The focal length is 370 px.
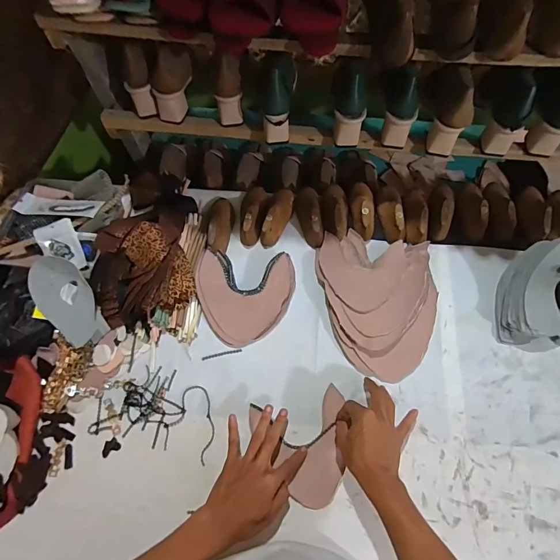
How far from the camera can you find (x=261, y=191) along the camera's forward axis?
789mm

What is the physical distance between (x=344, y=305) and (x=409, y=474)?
283 millimetres

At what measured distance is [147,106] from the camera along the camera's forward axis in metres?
0.720

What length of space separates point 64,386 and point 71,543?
23.2 centimetres

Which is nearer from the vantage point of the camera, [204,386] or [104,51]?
[204,386]

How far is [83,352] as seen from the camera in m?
0.655

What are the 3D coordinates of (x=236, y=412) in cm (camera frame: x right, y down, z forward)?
(-7.3, 22.2, 61.8)

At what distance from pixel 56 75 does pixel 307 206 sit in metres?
0.662

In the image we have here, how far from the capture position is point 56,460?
1.951 ft

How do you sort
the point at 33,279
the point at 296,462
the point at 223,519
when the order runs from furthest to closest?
the point at 33,279 > the point at 296,462 > the point at 223,519

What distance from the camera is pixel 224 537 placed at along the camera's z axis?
45.2 cm

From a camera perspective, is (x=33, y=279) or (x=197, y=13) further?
(x=33, y=279)

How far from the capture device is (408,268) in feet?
2.276

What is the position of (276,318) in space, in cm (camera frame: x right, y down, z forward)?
(-0.7, 7.2, 68.6)

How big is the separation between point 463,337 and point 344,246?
27.1 centimetres

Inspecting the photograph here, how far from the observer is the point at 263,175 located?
36.59 inches

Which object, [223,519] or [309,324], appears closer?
[223,519]

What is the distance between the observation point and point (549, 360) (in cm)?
64.9

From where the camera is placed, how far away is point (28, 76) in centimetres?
76.1

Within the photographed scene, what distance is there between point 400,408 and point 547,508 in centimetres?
24.6

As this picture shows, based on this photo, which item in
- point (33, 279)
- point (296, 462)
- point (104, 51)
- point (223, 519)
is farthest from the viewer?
point (104, 51)

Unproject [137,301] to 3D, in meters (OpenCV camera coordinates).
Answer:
(-0.245, 0.036, 0.636)

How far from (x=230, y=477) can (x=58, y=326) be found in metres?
0.394
